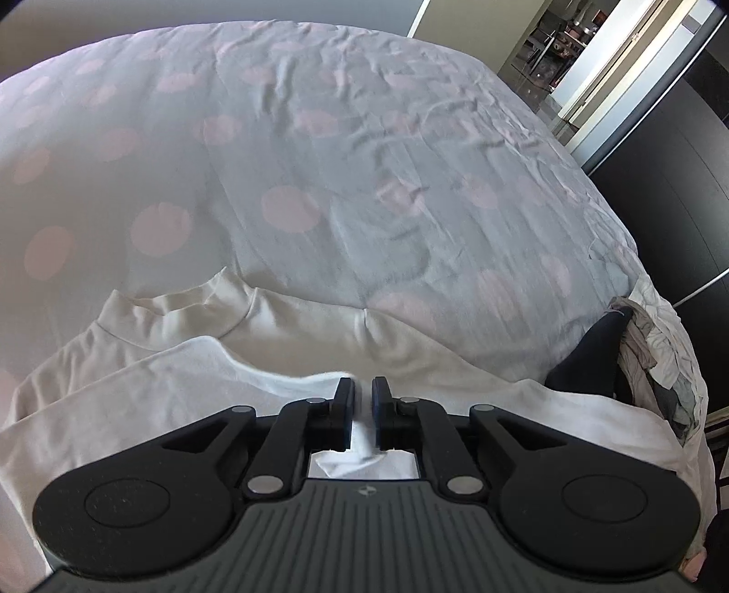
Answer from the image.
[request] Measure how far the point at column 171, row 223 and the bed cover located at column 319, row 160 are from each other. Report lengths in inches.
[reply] Roughly 8.5 inches in a straight line.
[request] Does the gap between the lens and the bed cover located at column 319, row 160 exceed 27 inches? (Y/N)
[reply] N
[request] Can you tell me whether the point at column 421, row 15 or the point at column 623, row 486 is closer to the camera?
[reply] The point at column 623, row 486 is closer to the camera.
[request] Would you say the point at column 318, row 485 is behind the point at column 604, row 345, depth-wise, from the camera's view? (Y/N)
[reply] N
